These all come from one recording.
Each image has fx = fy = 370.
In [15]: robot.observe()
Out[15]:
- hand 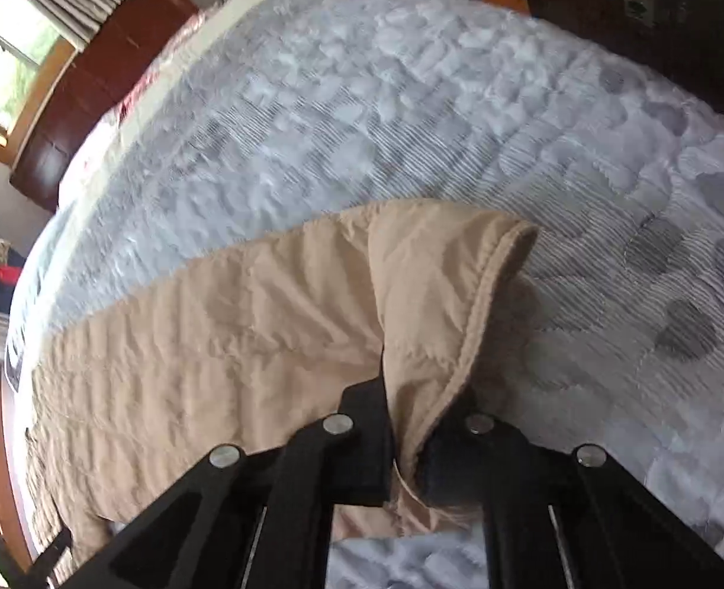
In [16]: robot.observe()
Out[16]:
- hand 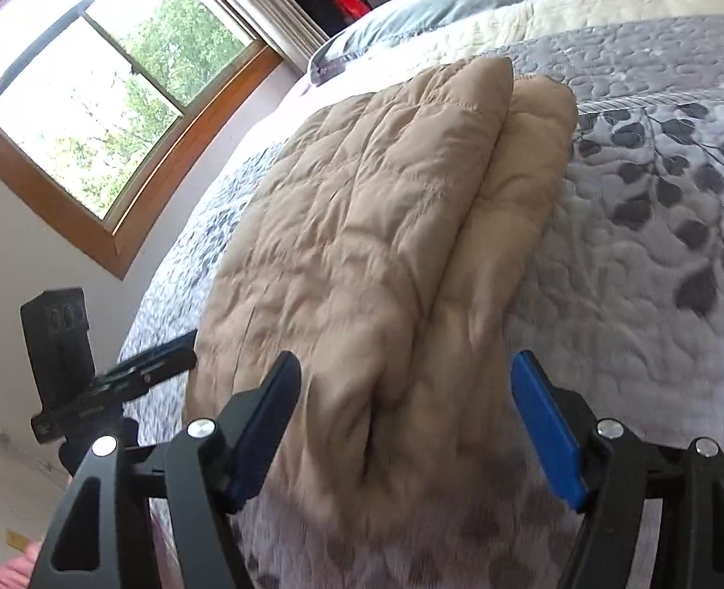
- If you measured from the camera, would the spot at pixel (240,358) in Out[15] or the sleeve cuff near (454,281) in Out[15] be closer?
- The sleeve cuff near (454,281) in Out[15].
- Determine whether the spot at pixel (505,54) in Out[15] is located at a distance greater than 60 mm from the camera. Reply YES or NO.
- YES.
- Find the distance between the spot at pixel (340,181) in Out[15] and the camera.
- 140 mm.
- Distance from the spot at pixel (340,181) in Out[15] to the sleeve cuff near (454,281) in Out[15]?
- 73 mm.
